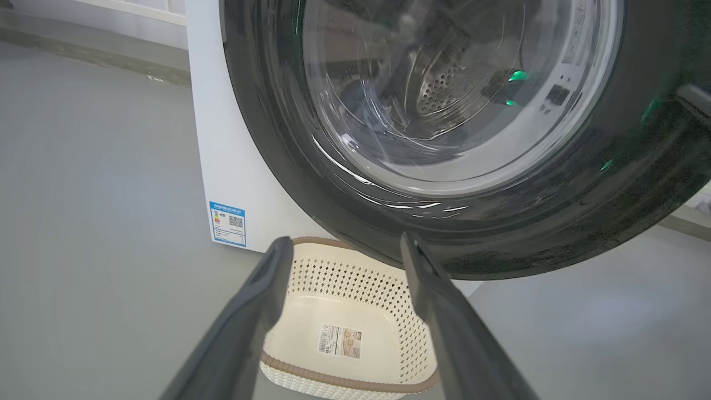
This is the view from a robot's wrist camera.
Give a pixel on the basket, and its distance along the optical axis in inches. (355, 277), 20.0 inches
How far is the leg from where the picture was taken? This image doesn't seem to have a leg in it.
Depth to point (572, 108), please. It's 13.4 inches away.
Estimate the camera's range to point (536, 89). It's 13.3 inches away.
